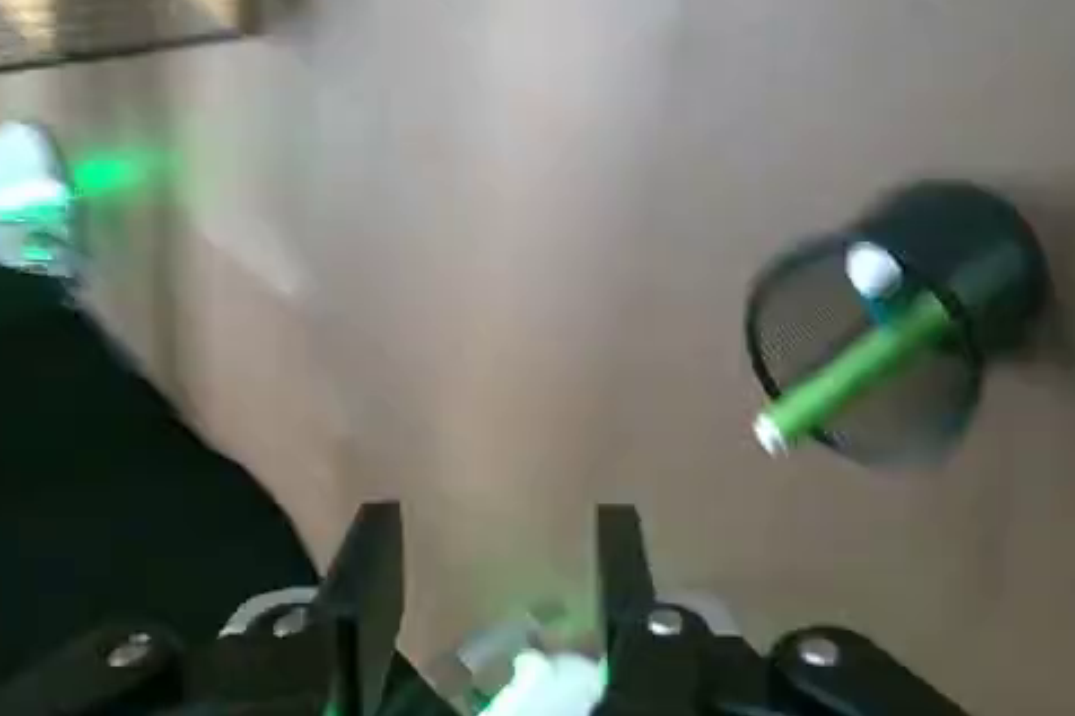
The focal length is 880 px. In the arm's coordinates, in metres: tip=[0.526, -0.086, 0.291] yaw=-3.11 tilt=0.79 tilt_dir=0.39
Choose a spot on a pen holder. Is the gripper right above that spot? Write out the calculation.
Pen holder: at (899, 321)
Going straight down, the gripper lands at: (1017, 176)
Offset right in the picture ≈ -0.005 m
Offset up in the picture ≈ -0.031 m
Picture right, in the arm's axes = (cos(yaw), sin(yaw)) = (cos(-3.11), sin(-3.11)) = (-1.000, -0.032)
Picture up, in the arm's axes = (-sin(yaw), cos(yaw)) = (0.032, -1.000)
Move = offset right * picture right + offset up * picture up = -0.005 * (-1.000, -0.032) + (-0.031) * (0.032, -1.000) = (0.004, 0.031) m
Goal = tip + move = (0.526, -0.086) + (0.004, 0.031) = (0.530, -0.055) m
Length of the move = sqrt(0.004^2 + 0.031^2) = 0.031 m
Lined up (within 0.02 m)? 0.031 >= 0.02, so no
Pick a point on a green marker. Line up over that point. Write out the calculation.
Green marker: at (848, 369)
Going straight down, the gripper lands at: (1017, 176)
Offset right in the picture ≈ -0.021 m
Offset up in the picture ≈ -0.055 m
Picture right, in the arm's axes = (cos(yaw), sin(yaw)) = (cos(-3.11), sin(-3.11)) = (-1.000, -0.032)
Picture up, in the arm's axes = (-sin(yaw), cos(yaw)) = (0.032, -1.000)
Move = offset right * picture right + offset up * picture up = -0.021 * (-1.000, -0.032) + (-0.055) * (0.032, -1.000) = (0.019, 0.056) m
Goal = tip + move = (0.526, -0.086) + (0.019, 0.056) = (0.545, -0.030) m
Length of the move = sqrt(0.019^2 + 0.056^2) = 0.059 m
Lined up already (within 0.02 m)? 0.059 >= 0.02, so no
